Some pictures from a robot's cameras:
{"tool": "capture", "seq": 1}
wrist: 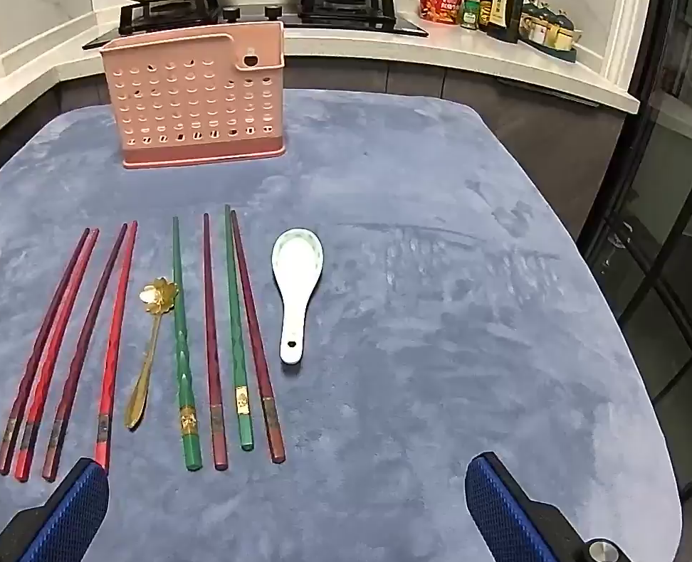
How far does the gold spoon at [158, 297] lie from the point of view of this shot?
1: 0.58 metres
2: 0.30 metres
2
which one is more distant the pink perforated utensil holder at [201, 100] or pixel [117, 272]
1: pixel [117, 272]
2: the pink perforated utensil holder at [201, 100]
2
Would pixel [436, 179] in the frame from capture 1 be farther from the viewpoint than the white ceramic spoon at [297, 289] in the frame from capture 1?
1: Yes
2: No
1
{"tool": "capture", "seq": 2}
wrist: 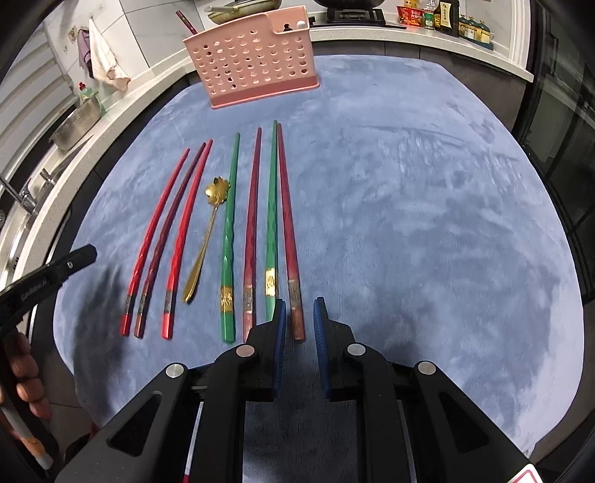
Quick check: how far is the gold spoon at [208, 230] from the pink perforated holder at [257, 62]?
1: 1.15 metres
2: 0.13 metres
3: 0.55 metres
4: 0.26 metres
4
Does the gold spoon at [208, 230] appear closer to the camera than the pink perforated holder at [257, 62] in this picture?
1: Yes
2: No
1
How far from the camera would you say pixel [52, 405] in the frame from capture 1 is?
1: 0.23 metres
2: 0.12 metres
1
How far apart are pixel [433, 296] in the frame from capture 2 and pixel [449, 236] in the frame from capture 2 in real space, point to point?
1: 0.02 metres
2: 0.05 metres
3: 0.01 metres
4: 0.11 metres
2
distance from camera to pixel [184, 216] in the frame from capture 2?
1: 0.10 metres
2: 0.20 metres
2
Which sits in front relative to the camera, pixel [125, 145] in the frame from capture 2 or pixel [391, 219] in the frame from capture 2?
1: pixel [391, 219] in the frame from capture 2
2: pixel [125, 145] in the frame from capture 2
1
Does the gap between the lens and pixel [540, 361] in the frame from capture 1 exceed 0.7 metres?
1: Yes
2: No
2
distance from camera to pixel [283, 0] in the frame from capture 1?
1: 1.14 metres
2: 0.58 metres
1
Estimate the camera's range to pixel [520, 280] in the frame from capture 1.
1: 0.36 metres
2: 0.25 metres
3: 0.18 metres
1
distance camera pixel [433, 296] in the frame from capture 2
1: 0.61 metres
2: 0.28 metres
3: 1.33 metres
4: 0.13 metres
4
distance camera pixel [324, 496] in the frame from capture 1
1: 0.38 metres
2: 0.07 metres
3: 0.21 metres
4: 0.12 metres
3
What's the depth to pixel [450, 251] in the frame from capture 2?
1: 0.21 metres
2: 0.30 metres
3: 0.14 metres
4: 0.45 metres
3
